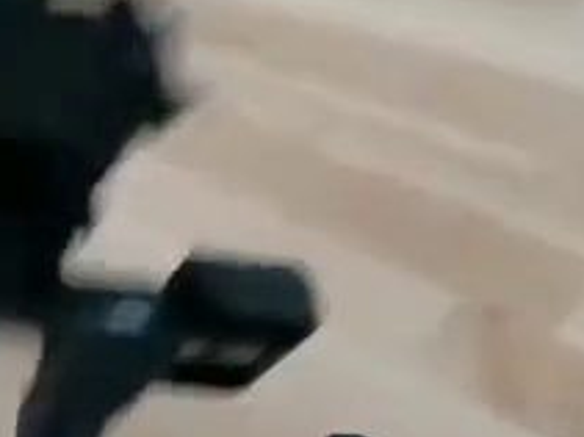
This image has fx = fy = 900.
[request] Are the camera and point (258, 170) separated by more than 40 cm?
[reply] yes
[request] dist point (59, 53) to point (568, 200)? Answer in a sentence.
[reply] It comes to 39.0 cm.
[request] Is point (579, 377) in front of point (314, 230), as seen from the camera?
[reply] yes
